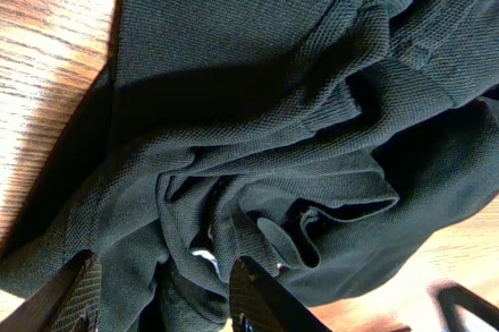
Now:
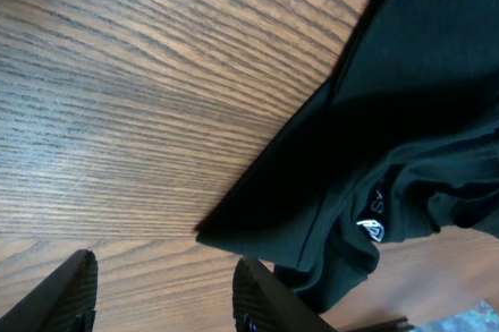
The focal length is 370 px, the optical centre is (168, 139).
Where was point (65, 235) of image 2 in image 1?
hidden
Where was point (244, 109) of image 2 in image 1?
hidden
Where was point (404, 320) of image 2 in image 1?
[407, 329]
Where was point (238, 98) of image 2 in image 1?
hidden
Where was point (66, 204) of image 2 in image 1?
hidden
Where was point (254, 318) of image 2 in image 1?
on the gripper
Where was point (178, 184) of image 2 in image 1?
hidden
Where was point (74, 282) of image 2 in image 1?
on the gripper
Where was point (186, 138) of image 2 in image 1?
hidden
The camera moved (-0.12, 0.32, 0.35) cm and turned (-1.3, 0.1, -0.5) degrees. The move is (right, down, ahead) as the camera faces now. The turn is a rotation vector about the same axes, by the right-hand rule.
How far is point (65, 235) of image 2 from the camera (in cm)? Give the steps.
Same point in image 1: hidden, so can't triangulate
Depth by eye ≈ 17.8 cm
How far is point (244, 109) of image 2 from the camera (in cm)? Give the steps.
Same point in image 1: hidden, so can't triangulate
Depth by eye ≈ 17.1 cm
